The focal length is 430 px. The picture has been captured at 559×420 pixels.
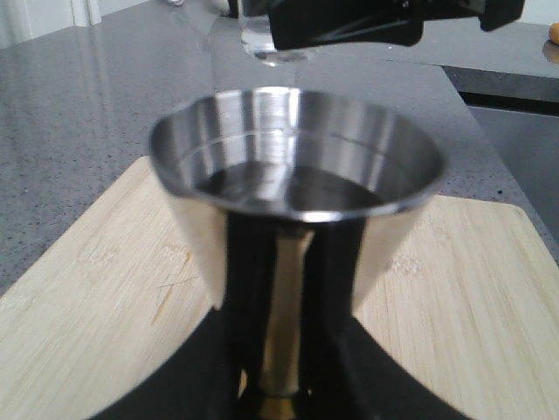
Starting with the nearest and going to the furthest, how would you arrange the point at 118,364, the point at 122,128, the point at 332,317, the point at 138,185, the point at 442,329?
the point at 332,317, the point at 118,364, the point at 442,329, the point at 138,185, the point at 122,128

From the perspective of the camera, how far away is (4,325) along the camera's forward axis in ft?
0.603

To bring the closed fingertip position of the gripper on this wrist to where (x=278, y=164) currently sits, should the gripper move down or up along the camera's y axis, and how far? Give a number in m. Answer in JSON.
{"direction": "up", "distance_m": 0.038}

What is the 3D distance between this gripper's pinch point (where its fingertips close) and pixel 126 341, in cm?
9.6

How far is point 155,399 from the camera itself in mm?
65

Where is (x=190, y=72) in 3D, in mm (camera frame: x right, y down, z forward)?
(-119, -160, 576)

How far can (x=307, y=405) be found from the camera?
9.3 centimetres

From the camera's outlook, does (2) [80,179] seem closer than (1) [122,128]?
Yes

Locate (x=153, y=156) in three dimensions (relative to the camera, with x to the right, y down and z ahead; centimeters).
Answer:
(-1.8, -0.5, 6.3)

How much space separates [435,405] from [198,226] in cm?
4.5

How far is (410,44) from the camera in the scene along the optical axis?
0.211 m

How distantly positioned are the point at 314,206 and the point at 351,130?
0.016 metres

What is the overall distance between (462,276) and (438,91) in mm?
414

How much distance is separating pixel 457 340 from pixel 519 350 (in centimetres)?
2.7

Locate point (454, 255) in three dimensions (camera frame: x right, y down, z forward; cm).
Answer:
(10.0, 3.6, 24.9)

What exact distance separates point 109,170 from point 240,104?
0.937 feet

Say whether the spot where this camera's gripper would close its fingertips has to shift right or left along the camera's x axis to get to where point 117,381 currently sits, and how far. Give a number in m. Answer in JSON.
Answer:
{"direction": "left", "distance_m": 0.062}

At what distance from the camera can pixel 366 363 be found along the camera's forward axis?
0.254ft

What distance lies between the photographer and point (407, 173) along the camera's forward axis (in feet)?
0.238

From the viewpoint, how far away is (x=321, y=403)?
0.090 metres

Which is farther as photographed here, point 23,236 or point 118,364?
point 23,236

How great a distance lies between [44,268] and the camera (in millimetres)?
215

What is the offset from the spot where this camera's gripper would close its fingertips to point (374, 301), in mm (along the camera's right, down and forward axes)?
(47, 21, 96)

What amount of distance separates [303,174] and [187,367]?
0.134 feet

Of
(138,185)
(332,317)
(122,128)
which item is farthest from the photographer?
(122,128)

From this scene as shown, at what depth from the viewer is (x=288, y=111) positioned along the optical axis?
0.083 m
